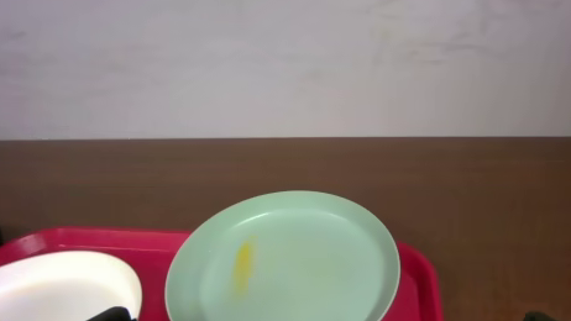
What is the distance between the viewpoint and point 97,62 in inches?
25.79

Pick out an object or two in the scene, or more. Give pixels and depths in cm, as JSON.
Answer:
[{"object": "back plate", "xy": [282, 278], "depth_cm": 34.0}]

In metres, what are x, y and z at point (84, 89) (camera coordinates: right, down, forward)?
(-0.319, -0.113, 0.681)

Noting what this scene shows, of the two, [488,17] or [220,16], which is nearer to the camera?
[488,17]

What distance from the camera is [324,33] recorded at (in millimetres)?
568

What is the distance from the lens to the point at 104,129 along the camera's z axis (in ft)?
2.323

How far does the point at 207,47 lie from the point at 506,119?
453 mm

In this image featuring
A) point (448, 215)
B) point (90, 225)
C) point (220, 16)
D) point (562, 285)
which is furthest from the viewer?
point (220, 16)

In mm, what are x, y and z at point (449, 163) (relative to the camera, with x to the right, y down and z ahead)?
(220, 4, 518)

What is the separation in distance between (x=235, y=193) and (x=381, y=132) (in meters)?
0.254

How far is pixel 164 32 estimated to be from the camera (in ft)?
2.009

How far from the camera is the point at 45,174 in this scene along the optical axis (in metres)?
0.602

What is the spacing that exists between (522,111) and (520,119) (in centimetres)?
1.1

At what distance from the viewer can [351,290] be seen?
1.037 feet

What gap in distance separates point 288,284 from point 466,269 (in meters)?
0.158

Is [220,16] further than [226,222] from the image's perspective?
Yes

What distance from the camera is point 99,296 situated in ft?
1.149

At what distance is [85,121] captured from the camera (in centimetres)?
70.9
